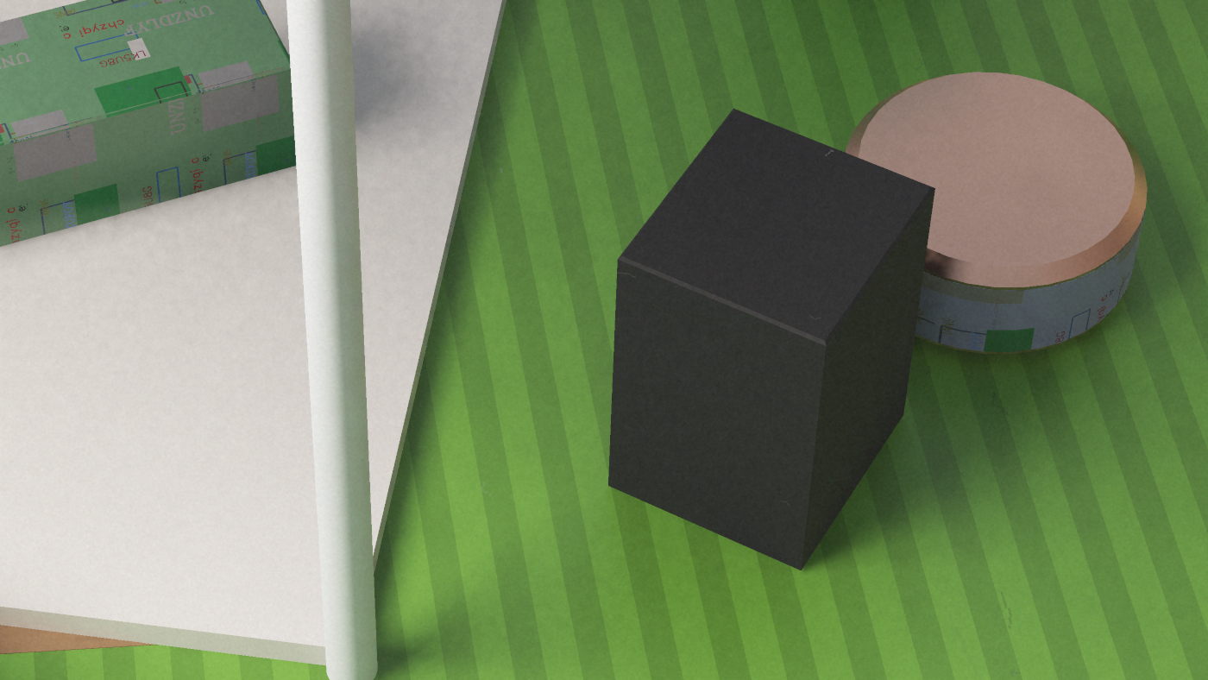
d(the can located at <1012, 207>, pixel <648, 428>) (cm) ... 12.8
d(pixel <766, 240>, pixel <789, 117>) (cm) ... 16.5
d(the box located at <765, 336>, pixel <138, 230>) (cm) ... 21.3
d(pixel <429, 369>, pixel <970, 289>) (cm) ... 15.0
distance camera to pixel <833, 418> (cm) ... 84.8
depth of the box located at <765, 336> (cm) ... 82.2
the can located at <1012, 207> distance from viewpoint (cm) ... 92.3
